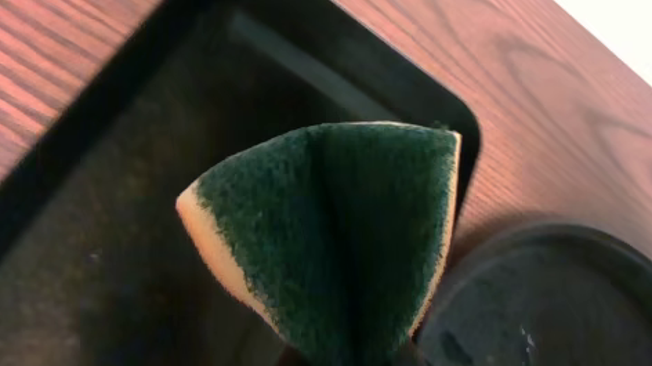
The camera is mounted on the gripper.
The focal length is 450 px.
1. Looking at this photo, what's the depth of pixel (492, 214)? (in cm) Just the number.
31.4
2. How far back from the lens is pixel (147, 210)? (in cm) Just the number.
22.1
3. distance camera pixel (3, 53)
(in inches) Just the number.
8.5
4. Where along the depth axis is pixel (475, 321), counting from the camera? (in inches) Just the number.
11.1
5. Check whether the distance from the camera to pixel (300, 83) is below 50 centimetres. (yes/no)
Yes
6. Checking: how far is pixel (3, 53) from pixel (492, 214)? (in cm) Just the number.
29.8
